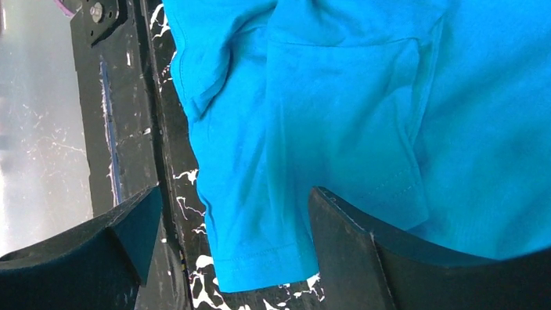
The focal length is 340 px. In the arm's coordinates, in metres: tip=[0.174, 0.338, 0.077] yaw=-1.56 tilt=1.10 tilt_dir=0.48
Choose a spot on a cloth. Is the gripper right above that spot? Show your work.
Cloth: at (370, 71)
Where the gripper would land: (282, 183)
Error right in the picture ≈ 0.052 m
Error up in the picture ≈ 0.051 m
Picture right, in the arm's axes = (cos(yaw), sin(yaw)) = (cos(-1.56), sin(-1.56)) = (0.011, -1.000)
Picture up, in the arm's axes = (-sin(yaw), cos(yaw)) = (1.000, 0.011)
Move = error right · picture right + error up · picture up = 0.052 · (0.011, -1.000) + 0.051 · (1.000, 0.011) = (0.052, -0.051) m
Target = tip + move = (0.174, 0.338) + (0.052, -0.051) = (0.226, 0.287) m
Length of the move = √(0.052² + (-0.051)²) = 0.073 m
Lined up (within 0.02 m)? 0.073 ≥ 0.02, so no
